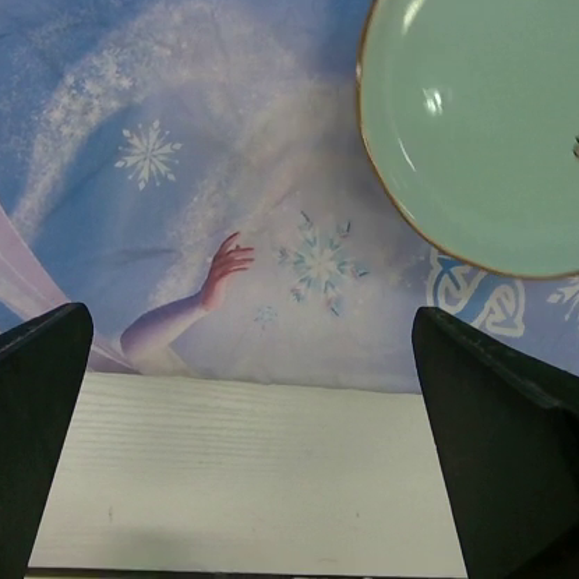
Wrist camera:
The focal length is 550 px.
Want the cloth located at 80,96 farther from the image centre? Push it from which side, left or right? right
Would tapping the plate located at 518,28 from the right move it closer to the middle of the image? yes
